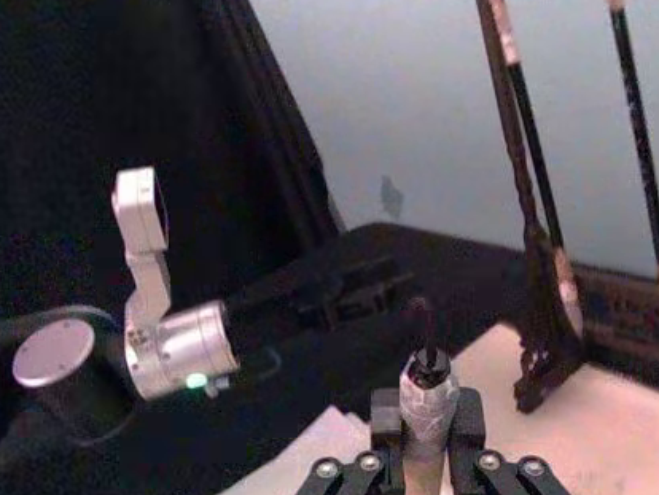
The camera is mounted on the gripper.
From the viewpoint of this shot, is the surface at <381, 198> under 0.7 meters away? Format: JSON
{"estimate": false}
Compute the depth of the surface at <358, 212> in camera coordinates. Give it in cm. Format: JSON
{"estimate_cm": 110}
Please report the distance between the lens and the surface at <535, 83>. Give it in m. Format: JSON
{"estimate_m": 0.61}
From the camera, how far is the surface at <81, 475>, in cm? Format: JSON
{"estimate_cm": 66}
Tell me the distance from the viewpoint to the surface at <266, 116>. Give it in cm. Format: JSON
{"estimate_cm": 109}
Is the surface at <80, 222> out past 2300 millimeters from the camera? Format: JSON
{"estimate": false}
